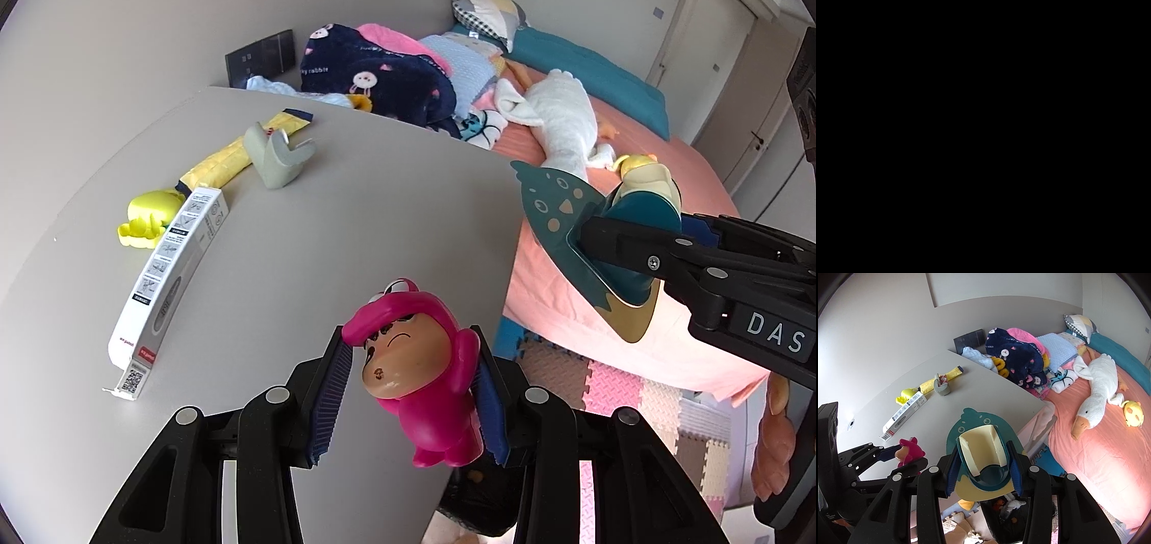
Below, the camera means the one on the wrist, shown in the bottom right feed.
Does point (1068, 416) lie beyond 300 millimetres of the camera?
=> yes
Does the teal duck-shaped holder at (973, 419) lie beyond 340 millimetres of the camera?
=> no
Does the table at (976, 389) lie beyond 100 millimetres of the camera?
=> yes
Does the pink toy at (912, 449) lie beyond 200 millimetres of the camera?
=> no
